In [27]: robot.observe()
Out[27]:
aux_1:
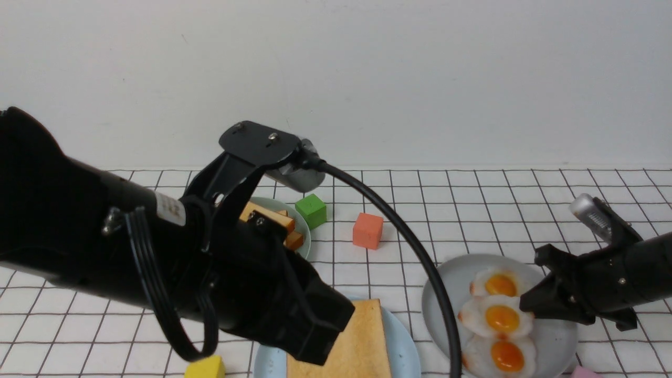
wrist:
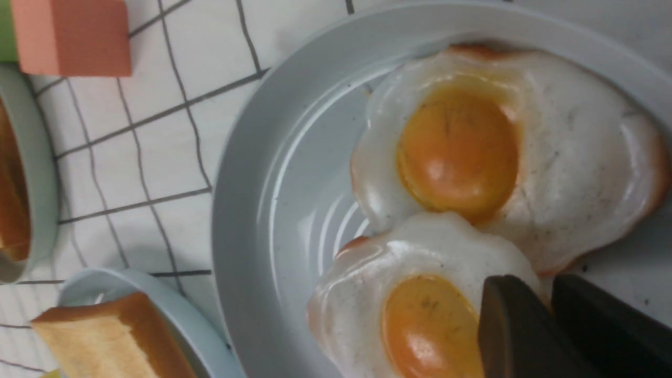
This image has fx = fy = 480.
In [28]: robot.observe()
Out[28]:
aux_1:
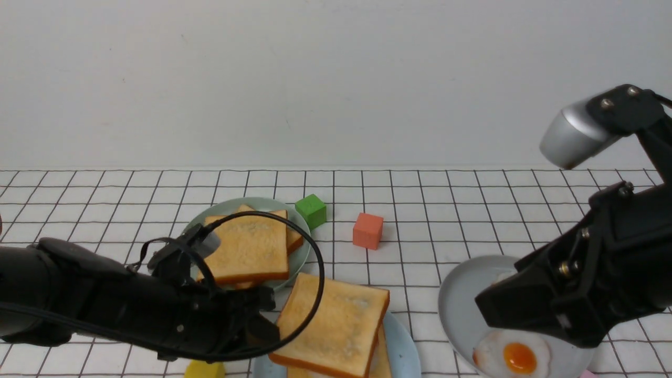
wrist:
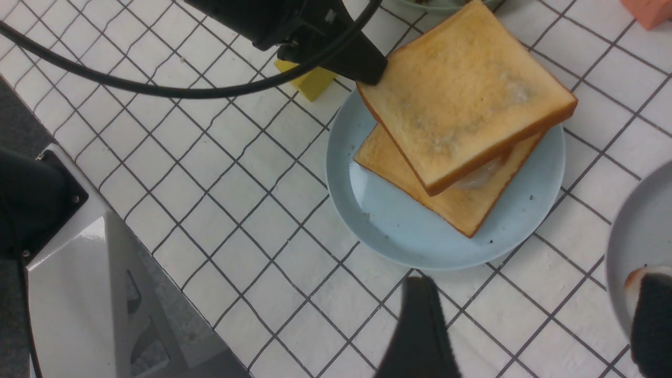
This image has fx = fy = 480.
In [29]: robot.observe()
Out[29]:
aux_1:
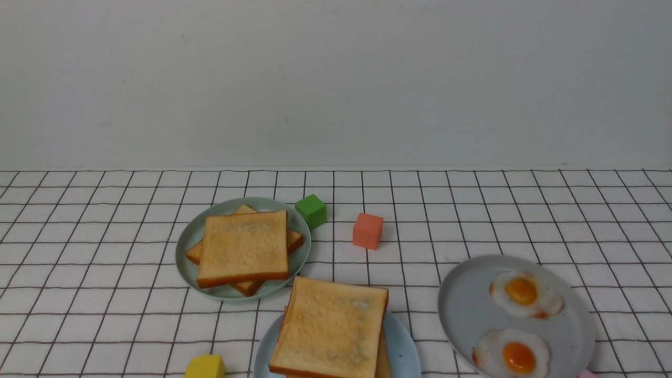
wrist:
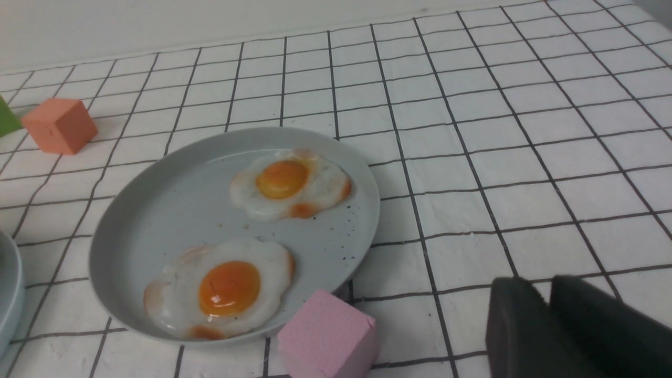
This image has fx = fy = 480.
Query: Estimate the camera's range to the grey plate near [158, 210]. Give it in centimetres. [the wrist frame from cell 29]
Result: 33.9
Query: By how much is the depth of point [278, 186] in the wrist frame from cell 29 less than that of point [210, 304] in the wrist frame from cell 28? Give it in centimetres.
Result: 9.7
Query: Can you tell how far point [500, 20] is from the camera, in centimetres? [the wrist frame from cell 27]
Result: 11.8
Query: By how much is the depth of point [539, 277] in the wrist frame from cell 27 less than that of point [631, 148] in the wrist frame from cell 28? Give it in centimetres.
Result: 22.9
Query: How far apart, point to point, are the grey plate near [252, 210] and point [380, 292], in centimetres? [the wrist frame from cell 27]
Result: 7.3
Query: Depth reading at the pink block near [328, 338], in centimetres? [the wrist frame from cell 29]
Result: 20.8
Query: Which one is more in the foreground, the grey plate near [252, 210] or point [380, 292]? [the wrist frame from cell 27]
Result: point [380, 292]
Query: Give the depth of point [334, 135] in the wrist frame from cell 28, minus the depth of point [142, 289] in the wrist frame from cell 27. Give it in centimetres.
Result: 18.0
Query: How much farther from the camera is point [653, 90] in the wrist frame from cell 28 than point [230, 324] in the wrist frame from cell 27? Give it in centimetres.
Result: 16.3
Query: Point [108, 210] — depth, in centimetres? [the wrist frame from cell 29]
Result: 32.1
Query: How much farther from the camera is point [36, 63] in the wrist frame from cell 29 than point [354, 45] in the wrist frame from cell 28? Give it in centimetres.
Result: 21.4
